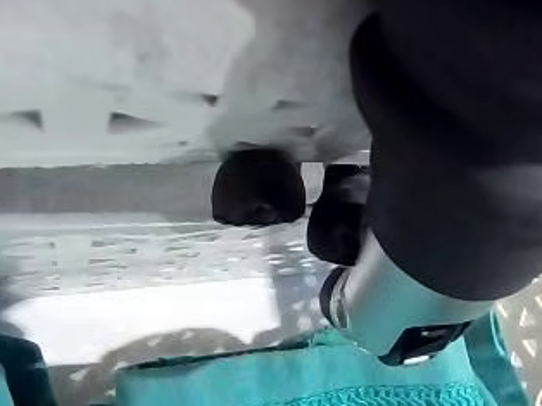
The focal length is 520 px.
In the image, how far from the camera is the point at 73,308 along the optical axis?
0.709 ft

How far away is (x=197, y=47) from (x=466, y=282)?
0.05 metres

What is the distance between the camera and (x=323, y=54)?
6.3cm

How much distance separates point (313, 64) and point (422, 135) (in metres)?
0.02

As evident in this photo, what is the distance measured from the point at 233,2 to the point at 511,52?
1.16 inches

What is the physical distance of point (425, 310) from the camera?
3.21 inches

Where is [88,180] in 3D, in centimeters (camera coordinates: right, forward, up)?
(-3.2, 10.3, 0.4)

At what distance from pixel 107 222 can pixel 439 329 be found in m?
0.07

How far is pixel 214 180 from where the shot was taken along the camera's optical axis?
3.69 inches

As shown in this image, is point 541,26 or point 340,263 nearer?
point 541,26

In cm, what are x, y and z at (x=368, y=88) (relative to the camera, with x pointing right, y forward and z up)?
(1.1, 6.0, 1.3)

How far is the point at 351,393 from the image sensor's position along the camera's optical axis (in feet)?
0.45

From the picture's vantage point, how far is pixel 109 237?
13.2 cm

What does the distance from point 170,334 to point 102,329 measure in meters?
0.03

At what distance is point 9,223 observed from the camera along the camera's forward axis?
0.12 meters

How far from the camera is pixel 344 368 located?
5.48 inches

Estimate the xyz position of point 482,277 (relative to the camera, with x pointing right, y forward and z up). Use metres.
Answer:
(0.029, 0.069, -0.011)

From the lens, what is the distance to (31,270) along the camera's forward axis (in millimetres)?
158

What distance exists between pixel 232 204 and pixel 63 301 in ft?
0.48

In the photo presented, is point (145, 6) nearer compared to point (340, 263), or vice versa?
point (145, 6)
